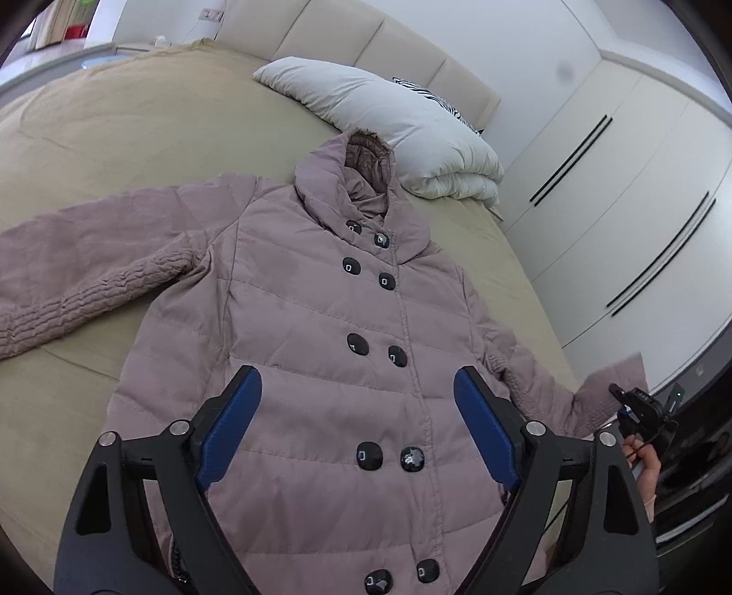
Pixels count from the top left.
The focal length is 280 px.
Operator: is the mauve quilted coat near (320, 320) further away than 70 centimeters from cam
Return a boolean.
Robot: false
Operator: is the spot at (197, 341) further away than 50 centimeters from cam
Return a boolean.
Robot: false
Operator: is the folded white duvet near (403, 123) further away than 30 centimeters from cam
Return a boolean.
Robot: true
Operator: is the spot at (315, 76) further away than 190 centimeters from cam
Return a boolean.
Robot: false
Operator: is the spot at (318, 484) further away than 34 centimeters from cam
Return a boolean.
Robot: false
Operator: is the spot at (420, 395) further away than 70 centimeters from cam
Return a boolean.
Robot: false
